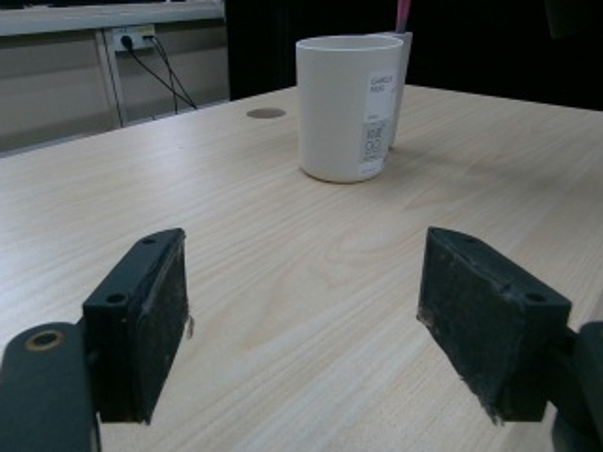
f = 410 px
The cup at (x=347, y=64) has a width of 6.8 cm.
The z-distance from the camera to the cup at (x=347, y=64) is 26.5 cm.
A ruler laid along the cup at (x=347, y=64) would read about 11.4 cm.
